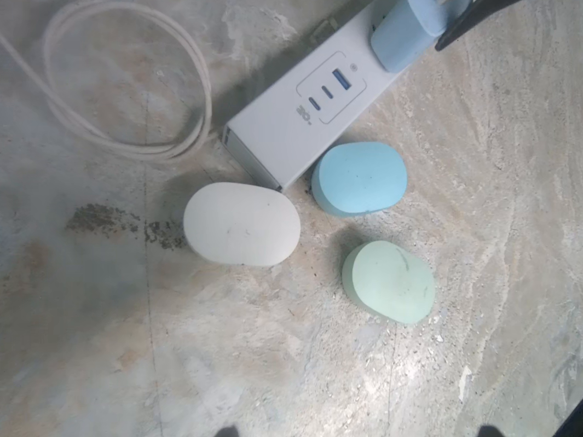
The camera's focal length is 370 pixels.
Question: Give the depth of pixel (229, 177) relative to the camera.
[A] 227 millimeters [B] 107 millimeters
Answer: A

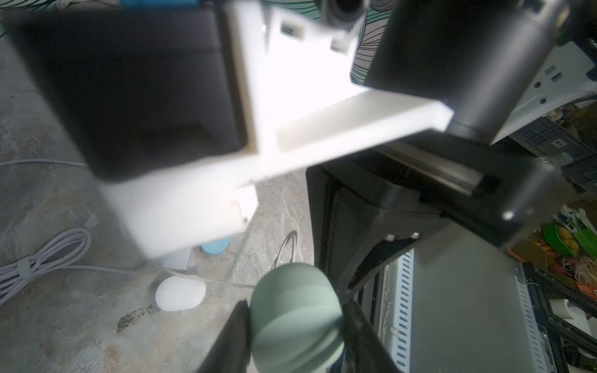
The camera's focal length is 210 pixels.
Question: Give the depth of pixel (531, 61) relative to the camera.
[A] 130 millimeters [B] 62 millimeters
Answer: B

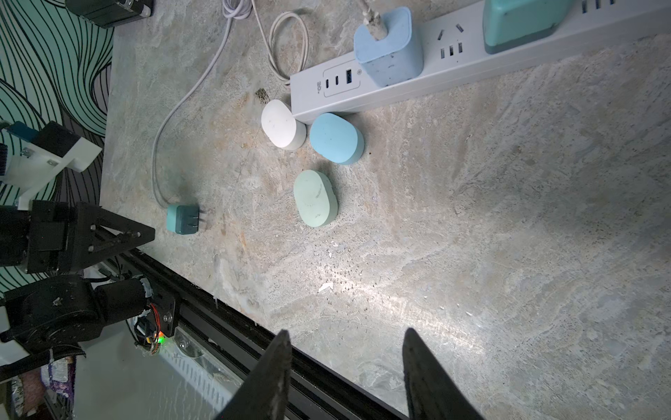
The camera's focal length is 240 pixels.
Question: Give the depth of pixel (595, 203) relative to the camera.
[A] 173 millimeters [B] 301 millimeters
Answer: A

